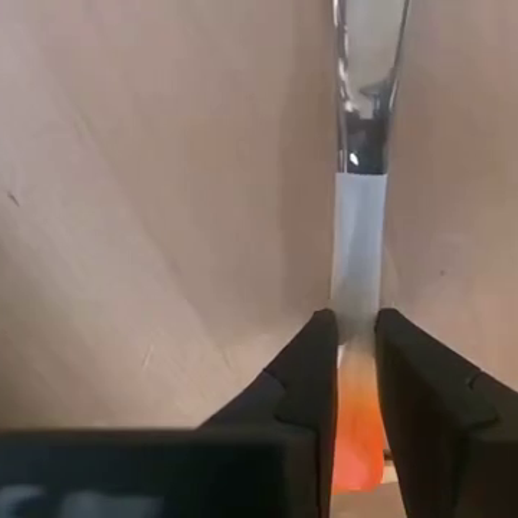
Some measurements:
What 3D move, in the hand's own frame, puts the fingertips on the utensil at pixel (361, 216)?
right by 2 mm; up by 31 mm; back by 8 mm
